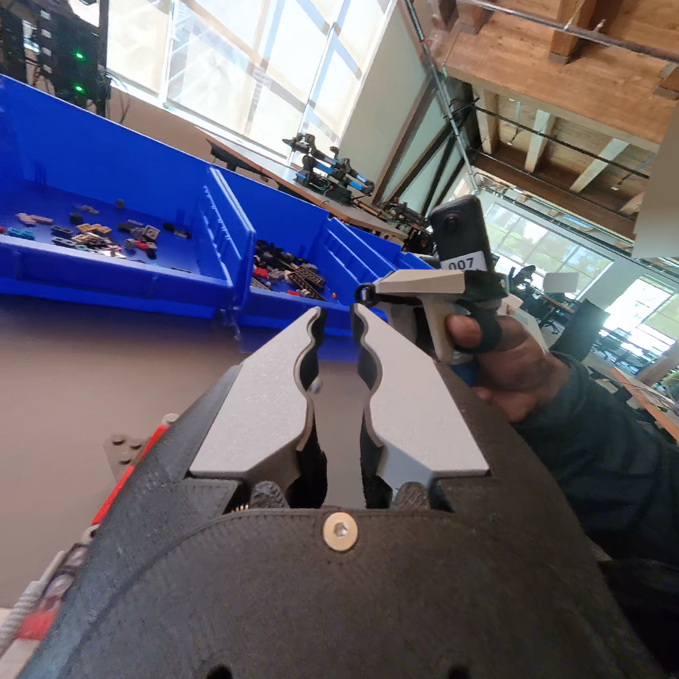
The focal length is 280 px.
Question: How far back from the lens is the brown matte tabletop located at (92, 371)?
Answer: Approx. 0.19 m

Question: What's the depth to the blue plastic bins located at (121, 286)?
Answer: Approx. 0.22 m

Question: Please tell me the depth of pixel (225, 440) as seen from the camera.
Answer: Approx. 0.07 m

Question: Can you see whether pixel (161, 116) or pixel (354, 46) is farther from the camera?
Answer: Pixel (354, 46)

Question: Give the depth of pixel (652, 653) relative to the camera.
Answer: Approx. 0.18 m

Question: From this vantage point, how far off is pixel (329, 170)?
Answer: Approx. 2.09 m

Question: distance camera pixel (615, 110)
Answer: Approx. 3.34 m

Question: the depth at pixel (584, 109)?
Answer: Approx. 3.46 m

